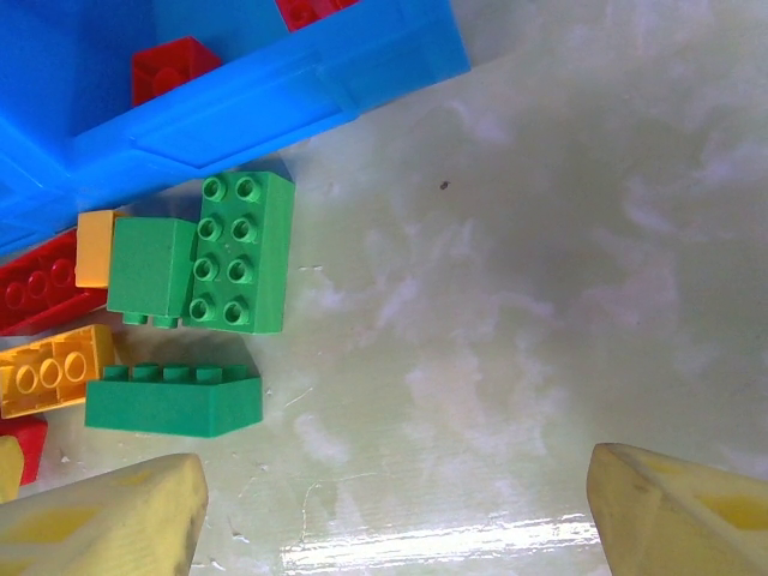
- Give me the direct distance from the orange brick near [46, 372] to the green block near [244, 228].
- 4.9 inches.
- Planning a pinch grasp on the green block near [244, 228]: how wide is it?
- 1.4 inches.
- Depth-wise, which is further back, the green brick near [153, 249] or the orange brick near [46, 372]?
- The orange brick.
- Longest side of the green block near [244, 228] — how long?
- 2.4 inches.
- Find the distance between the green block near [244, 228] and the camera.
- 7.1 inches.
